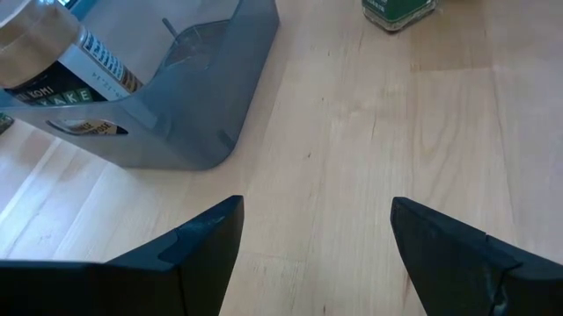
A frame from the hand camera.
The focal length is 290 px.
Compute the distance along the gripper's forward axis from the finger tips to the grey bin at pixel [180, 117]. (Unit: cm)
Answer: 6.2cm
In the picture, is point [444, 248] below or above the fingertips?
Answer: below
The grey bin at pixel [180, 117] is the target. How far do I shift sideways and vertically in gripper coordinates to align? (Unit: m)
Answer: left by 0.068m and up by 0.024m
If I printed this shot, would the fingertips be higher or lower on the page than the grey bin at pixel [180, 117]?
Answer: lower
